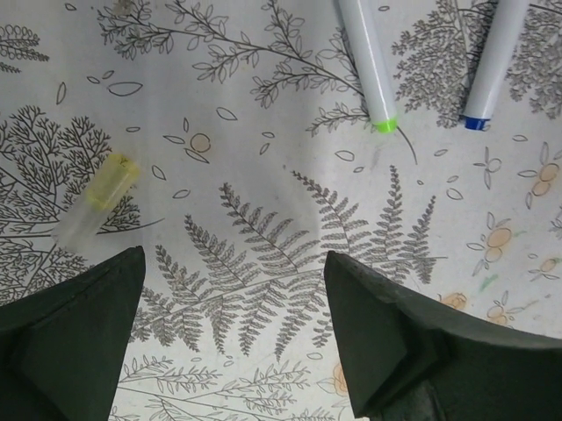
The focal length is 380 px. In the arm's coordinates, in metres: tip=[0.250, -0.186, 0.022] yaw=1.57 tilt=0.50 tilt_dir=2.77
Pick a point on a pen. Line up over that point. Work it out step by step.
Pen: pixel (507, 24)
Spot straight below the gripper: (225, 246)
Gap right in the picture ≈ 0.101 m
Gap up in the picture ≈ 0.086 m
Picture right, in the arm's axes = (cos(yaw), sin(yaw)) = (cos(1.57), sin(1.57)) = (0.001, 1.000)
Picture up, in the arm's axes = (-sin(yaw), cos(yaw)) = (-1.000, 0.001)
Move = gap right × picture right + gap up × picture up = 0.101 × (0.001, 1.000) + 0.086 × (-1.000, 0.001) = (-0.086, 0.101) m
Target = tip + move = (0.250, -0.186) + (-0.086, 0.101) = (0.164, -0.085) m
Distance to move = √((-0.086)² + 0.101²) = 0.133 m
Lined up already (within 0.02 m)? 0.133 ≥ 0.02, so no
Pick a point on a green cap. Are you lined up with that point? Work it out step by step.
Green cap: pixel (386, 127)
Spot straight below the gripper: (225, 246)
Gap right in the picture ≈ 0.060 m
Gap up in the picture ≈ 0.050 m
Picture right, in the arm's axes = (cos(yaw), sin(yaw)) = (cos(1.57), sin(1.57)) = (0.001, 1.000)
Picture up, in the arm's axes = (-sin(yaw), cos(yaw)) = (-1.000, 0.001)
Move = gap right × picture right + gap up × picture up = 0.060 × (0.001, 1.000) + 0.050 × (-1.000, 0.001) = (-0.050, 0.060) m
Target = tip + move = (0.250, -0.186) + (-0.050, 0.060) = (0.200, -0.126) m
Distance to move = √((-0.050)² + 0.060²) = 0.078 m
Lined up (within 0.02 m)? 0.078 ≥ 0.02, so no
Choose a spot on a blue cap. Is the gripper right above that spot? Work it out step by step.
Blue cap: pixel (474, 123)
Spot straight below the gripper: (225, 246)
Gap right in the picture ≈ 0.099 m
Gap up in the picture ≈ 0.051 m
Picture right, in the arm's axes = (cos(yaw), sin(yaw)) = (cos(1.57), sin(1.57)) = (0.001, 1.000)
Picture up, in the arm's axes = (-sin(yaw), cos(yaw)) = (-1.000, 0.001)
Move = gap right × picture right + gap up × picture up = 0.099 × (0.001, 1.000) + 0.051 × (-1.000, 0.001) = (-0.051, 0.099) m
Target = tip + move = (0.250, -0.186) + (-0.051, 0.099) = (0.199, -0.087) m
Distance to move = √((-0.051)² + 0.099²) = 0.111 m
Lined up (within 0.02 m)? 0.111 ≥ 0.02, so no
